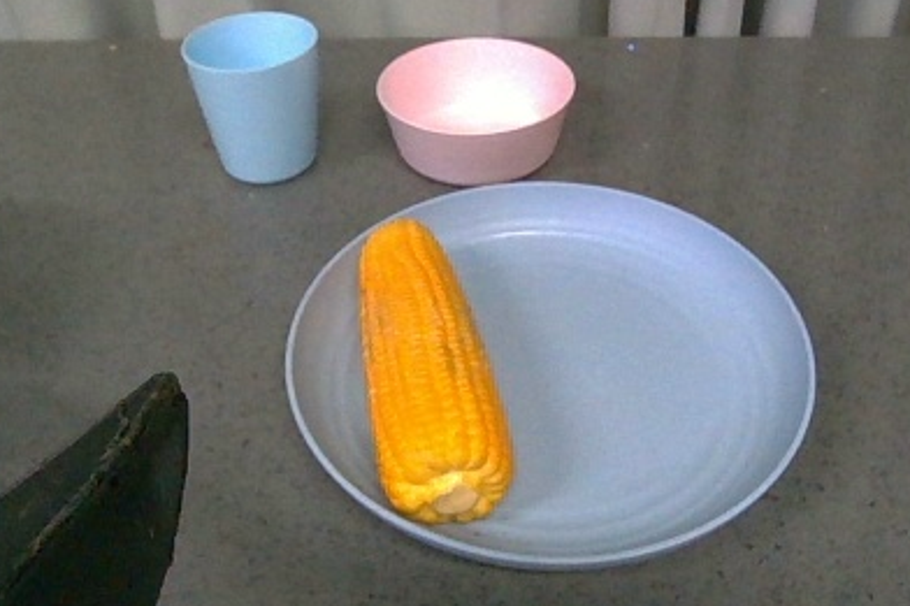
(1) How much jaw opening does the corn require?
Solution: 4.9 cm
